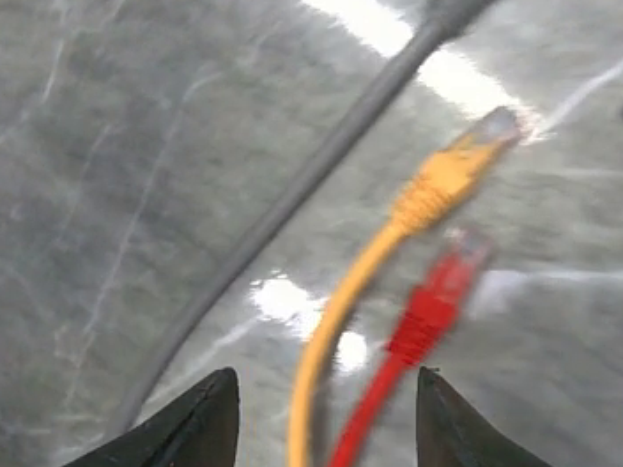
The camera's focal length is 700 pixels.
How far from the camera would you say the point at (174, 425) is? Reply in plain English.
Roughly 10.7 cm from the viewpoint.

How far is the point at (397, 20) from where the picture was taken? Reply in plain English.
Roughly 20.7 cm.

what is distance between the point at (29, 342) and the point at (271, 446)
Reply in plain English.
My estimate is 9.5 cm.

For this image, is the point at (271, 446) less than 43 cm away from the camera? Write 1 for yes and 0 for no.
1

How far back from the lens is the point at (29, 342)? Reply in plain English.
Looks like 24.7 cm.

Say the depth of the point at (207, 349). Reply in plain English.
I'd estimate 22.8 cm.

